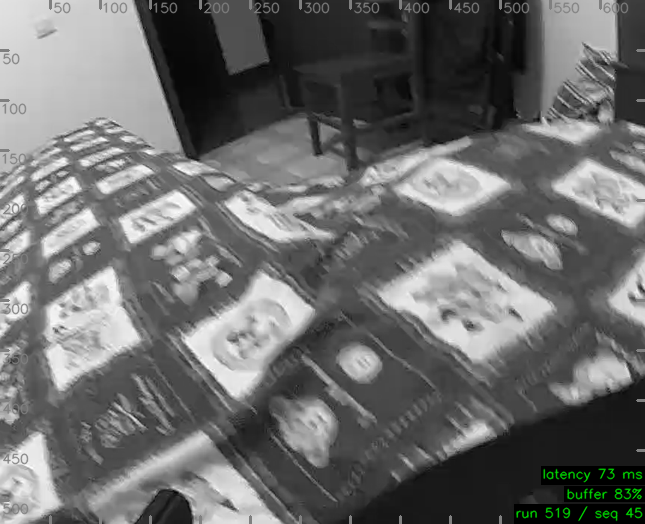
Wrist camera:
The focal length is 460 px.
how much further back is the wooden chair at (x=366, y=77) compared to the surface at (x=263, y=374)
1427 mm
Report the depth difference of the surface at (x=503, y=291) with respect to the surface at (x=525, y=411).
70 mm
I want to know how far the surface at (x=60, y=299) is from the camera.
373 mm
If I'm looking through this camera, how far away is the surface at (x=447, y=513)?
140 mm
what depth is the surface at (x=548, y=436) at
152 mm
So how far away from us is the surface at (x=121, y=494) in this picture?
185 mm
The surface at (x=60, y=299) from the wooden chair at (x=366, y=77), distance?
1528 mm
